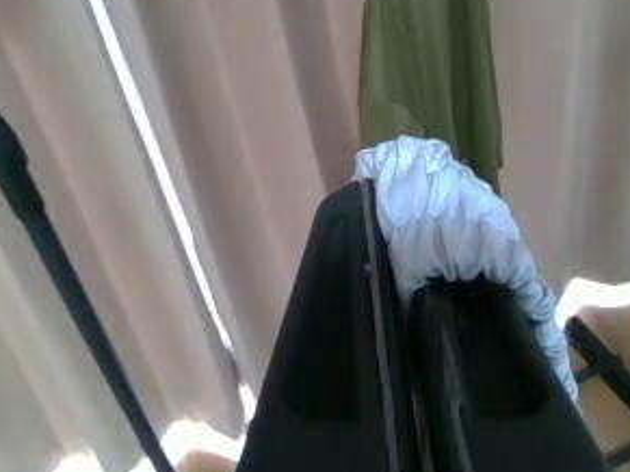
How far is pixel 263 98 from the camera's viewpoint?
2.965 ft

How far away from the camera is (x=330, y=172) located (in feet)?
3.294

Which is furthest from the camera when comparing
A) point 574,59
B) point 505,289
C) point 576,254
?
point 576,254

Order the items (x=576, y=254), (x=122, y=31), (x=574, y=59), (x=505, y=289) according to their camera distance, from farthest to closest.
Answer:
1. (x=576, y=254)
2. (x=574, y=59)
3. (x=122, y=31)
4. (x=505, y=289)

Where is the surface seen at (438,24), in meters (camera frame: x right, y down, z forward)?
(0.101, -0.173, 0.574)

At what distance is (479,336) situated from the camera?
98 millimetres

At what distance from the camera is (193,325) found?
1087 millimetres

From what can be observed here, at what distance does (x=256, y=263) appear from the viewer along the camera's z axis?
107.6 cm

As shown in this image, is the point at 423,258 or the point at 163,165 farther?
the point at 163,165

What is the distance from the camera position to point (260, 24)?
835mm

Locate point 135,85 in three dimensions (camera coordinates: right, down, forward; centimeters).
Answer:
(-20.7, -17.5, 82.1)

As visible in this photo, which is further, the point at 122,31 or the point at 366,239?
the point at 122,31

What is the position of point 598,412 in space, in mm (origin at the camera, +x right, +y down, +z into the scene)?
(471, 292, 1159)

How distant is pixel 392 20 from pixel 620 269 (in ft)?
3.327

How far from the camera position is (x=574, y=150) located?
43.25 inches

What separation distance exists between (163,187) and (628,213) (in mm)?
813

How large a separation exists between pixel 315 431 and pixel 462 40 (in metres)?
0.601

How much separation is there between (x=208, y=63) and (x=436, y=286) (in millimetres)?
804

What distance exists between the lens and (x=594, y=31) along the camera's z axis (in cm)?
98.8

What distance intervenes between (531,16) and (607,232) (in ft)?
1.629

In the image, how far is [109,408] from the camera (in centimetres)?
115.1

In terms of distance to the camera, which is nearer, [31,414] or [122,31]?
[122,31]

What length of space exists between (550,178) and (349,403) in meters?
1.095
